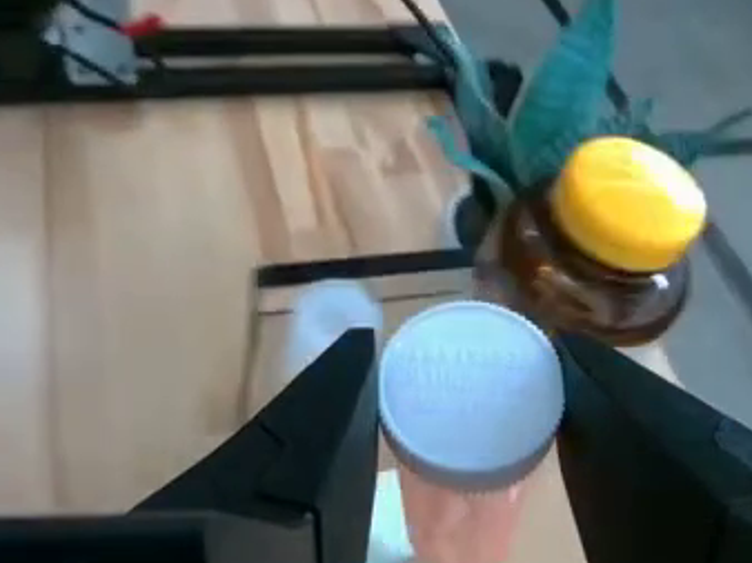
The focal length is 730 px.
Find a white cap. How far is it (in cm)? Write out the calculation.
Pixel: (470, 368)
Opposite edges: (471, 301), (471, 488)
Size in the image = 488 - 301 = 187 px
Actual size ≈ 2.7 cm
Depth = focal length * actual size / size in the image = 730 * 2.7 / 187 = 10.5 cm
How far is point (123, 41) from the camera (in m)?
0.614
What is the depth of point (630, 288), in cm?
24.0
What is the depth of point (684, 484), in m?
0.066
